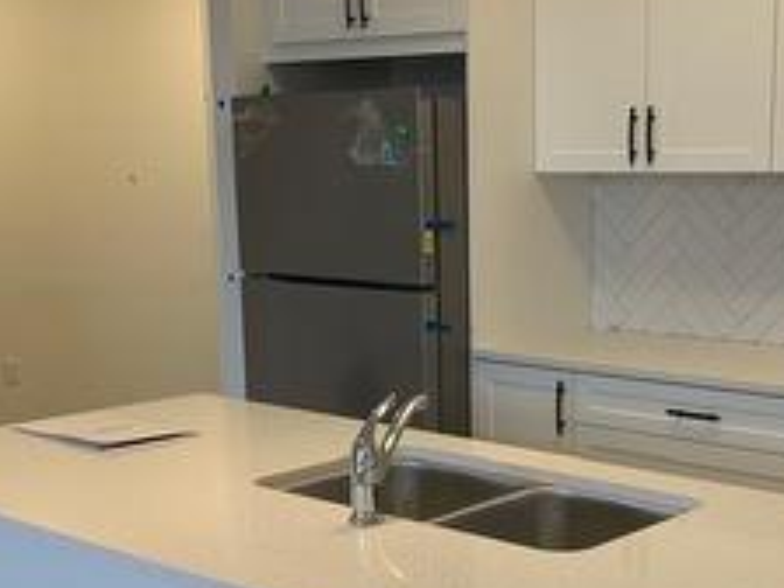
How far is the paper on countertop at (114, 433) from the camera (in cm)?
271.7
